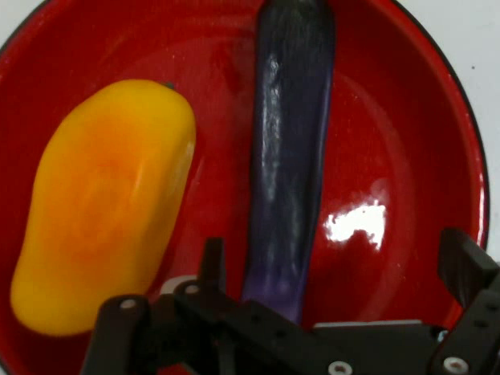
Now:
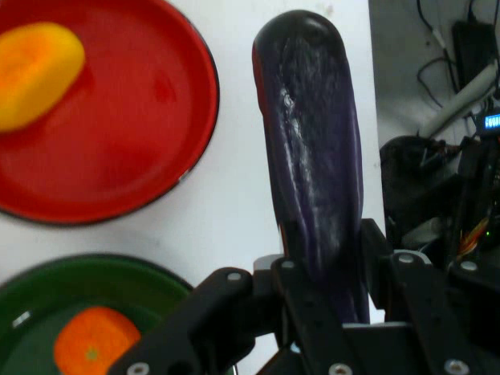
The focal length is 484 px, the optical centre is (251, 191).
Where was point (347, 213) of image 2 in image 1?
moved
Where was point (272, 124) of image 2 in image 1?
moved
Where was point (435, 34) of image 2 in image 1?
out of view
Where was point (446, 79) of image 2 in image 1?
out of view
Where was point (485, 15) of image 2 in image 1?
out of view
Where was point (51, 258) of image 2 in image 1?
out of view
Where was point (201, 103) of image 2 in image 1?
[420, 136]
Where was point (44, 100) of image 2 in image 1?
[165, 235]
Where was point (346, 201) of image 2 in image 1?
moved
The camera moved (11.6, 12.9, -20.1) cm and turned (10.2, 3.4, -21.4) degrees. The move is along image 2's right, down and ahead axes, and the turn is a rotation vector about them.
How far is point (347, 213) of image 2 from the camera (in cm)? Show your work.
In image 1: it moved, so can't triangulate
Depth by eye ≈ 18.9 cm
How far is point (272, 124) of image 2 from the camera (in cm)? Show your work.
In image 1: it moved, so can't triangulate
Depth by eye ≈ 18.9 cm
